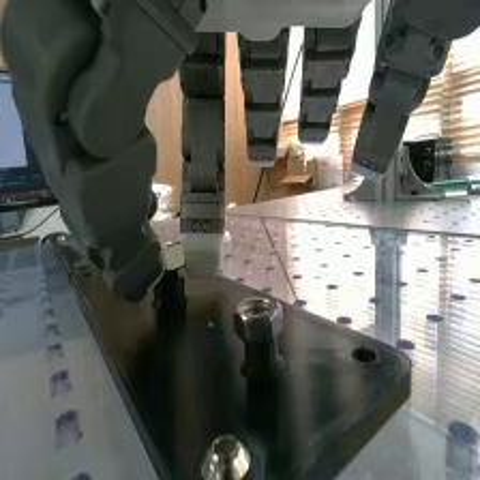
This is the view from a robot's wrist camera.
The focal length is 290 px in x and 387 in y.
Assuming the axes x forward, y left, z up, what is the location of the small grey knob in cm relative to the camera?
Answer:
(5.7, 0.3, -3.2)
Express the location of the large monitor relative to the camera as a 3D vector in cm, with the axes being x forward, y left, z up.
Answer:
(87.4, 66.2, 13.1)
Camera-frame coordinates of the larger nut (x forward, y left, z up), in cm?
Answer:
(7.9, -0.4, -1.6)
